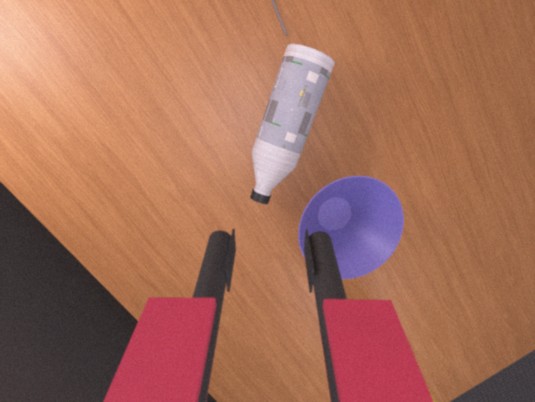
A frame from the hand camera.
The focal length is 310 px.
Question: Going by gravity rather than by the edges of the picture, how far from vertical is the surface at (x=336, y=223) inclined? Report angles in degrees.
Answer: 90

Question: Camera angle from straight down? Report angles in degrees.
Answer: 19

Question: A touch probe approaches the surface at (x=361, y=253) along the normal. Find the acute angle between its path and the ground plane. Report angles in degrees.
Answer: 35

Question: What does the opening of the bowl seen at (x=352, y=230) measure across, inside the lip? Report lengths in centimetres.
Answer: 16.3

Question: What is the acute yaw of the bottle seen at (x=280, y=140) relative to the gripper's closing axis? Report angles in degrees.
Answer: 71

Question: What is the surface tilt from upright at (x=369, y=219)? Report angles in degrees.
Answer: 35

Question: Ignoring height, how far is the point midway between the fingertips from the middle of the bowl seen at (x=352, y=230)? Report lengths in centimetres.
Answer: 21.5

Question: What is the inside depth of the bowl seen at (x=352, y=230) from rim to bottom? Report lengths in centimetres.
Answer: 7.4

